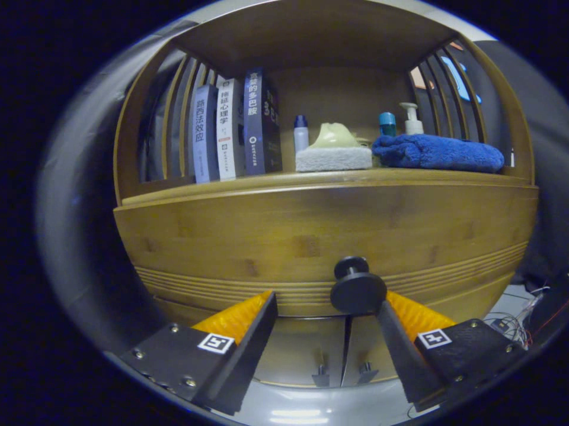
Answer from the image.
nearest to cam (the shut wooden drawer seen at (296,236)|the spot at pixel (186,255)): shut wooden drawer seen at (296,236)
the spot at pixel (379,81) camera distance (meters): 0.38
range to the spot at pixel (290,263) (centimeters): 14
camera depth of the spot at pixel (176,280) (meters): 0.17
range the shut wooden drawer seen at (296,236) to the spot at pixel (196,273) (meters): 0.11
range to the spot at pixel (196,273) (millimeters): 161
